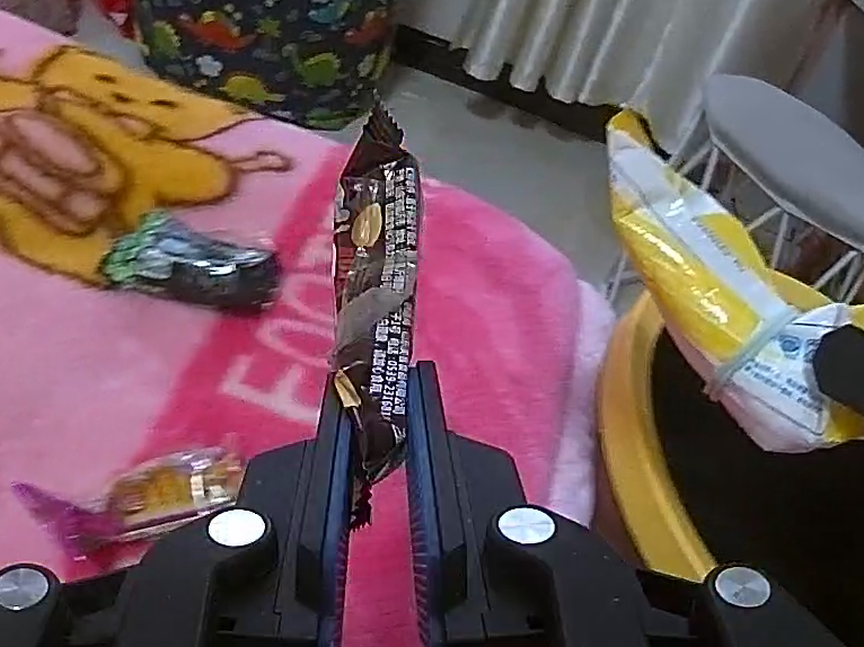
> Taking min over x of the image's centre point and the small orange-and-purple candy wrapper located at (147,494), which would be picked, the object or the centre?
the object
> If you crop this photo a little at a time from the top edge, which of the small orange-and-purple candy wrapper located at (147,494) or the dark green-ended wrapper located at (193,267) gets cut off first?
the dark green-ended wrapper
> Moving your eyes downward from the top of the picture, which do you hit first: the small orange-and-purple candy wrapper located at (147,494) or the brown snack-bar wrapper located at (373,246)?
the brown snack-bar wrapper
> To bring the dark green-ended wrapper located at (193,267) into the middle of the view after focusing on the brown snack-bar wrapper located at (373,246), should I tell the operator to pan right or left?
left
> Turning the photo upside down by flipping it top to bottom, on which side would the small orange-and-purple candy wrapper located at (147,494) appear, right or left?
left
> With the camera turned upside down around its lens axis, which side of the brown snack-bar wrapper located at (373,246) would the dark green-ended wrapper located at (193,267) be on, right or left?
right
